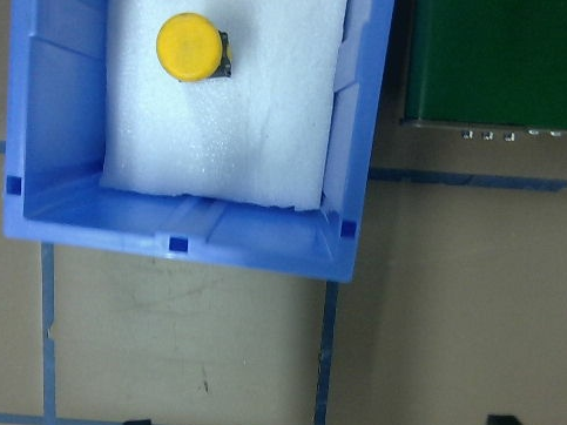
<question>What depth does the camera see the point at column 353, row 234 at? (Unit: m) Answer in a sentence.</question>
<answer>In camera coordinates, the point at column 353, row 234 has a depth of 0.310 metres.</answer>
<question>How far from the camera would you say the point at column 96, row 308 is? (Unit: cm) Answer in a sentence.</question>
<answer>From the viewpoint of this photo, the point at column 96, row 308 is 46.2 centimetres away.</answer>
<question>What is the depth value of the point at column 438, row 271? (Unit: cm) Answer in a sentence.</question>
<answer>The point at column 438, row 271 appears at a camera distance of 45.9 centimetres.</answer>
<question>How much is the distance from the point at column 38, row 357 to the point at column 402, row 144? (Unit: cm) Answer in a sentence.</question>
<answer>The segment joining the point at column 38, row 357 and the point at column 402, row 144 has a length of 36.0 centimetres.</answer>
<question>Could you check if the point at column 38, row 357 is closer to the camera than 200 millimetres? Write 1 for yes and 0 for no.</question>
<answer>0</answer>
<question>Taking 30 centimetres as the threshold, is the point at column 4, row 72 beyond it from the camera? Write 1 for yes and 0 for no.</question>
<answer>1</answer>
